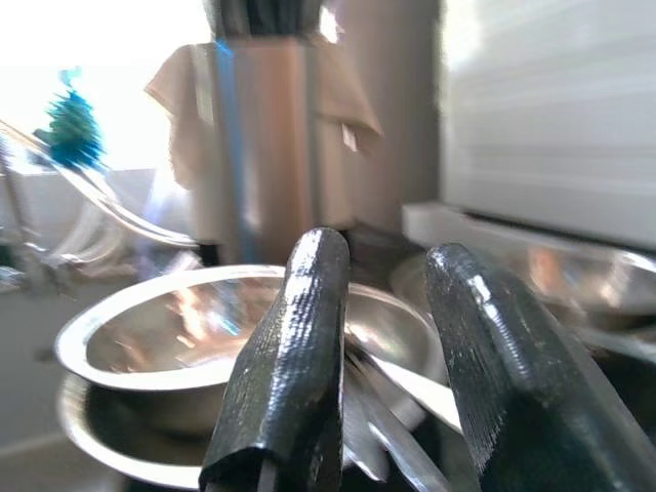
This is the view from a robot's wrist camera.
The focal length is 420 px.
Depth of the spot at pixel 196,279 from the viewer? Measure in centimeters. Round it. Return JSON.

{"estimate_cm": 27}

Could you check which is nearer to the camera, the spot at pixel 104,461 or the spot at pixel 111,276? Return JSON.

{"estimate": "spot at pixel 104,461"}

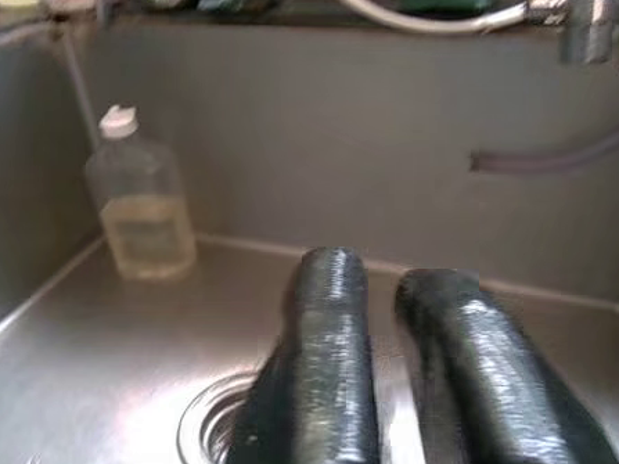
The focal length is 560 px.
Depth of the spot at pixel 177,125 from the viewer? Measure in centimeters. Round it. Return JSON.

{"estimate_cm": 50}

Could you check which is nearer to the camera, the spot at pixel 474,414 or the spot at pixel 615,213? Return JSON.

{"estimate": "spot at pixel 474,414"}

